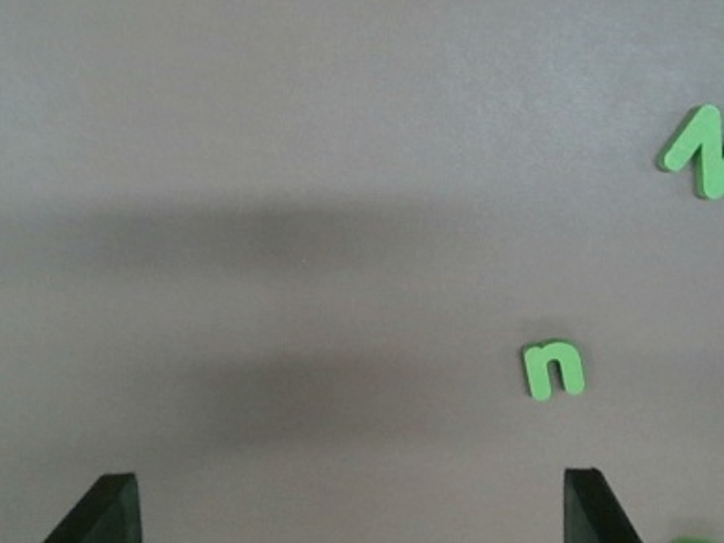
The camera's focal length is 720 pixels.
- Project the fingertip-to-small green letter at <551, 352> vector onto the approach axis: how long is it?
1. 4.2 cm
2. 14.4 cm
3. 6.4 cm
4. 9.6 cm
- 2
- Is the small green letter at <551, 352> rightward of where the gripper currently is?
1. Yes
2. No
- 1
